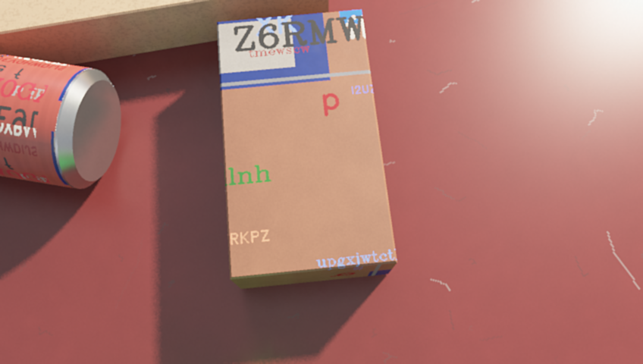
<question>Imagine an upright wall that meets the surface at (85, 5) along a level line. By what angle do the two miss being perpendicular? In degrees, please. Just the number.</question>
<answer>0</answer>
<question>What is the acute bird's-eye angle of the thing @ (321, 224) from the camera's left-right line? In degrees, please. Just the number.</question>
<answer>84</answer>
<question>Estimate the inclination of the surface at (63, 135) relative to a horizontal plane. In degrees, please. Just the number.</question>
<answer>52</answer>
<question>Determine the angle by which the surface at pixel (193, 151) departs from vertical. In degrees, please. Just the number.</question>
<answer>90</answer>
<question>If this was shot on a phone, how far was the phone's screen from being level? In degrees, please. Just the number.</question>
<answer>17</answer>
